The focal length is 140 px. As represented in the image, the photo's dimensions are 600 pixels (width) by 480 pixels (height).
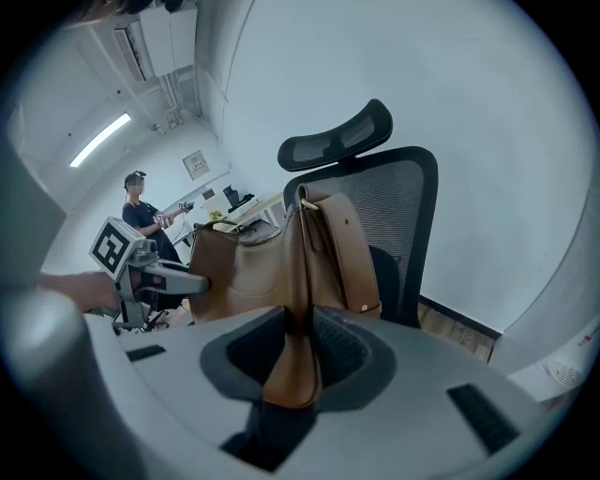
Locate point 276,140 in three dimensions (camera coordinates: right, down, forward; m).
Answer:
(-0.188, -0.792, 0.994)

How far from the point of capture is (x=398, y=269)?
1.073 feet

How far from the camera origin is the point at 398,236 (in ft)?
1.102

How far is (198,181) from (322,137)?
11.263 ft

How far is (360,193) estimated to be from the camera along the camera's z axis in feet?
1.353

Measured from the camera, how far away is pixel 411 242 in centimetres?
31.9

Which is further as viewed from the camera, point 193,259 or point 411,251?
point 411,251

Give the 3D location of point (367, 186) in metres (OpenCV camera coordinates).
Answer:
(0.212, -0.163, 0.398)

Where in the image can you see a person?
(142, 217)

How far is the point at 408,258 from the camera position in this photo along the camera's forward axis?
1.046ft

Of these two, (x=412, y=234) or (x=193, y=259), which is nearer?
(x=193, y=259)

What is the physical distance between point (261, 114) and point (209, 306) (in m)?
1.362

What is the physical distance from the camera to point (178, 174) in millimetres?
2418

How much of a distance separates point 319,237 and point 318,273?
29mm

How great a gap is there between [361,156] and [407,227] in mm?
263

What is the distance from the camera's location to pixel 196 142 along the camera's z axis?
2.404 metres

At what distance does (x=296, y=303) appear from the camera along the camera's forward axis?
107 mm

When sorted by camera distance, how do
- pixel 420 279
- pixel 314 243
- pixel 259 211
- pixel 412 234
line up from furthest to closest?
pixel 259 211 → pixel 412 234 → pixel 420 279 → pixel 314 243
